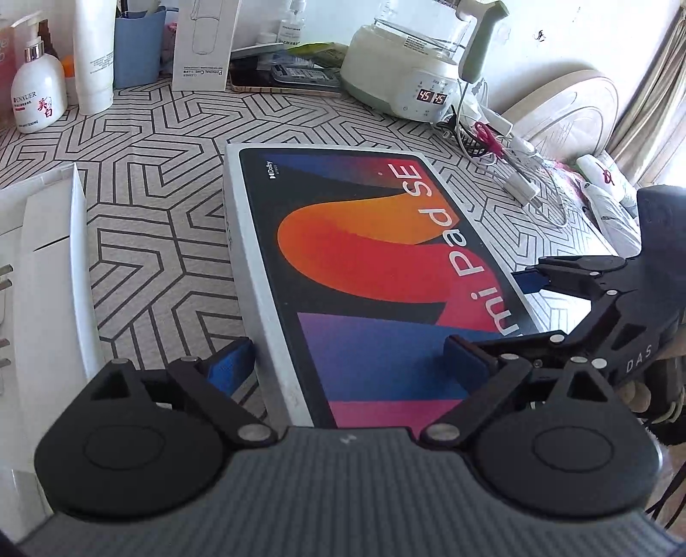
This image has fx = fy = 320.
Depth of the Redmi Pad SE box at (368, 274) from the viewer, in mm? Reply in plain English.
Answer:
170 mm, roughly.
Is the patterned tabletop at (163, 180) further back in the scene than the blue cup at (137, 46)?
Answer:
No
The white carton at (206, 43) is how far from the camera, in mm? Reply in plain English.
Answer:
It's 279 mm away.
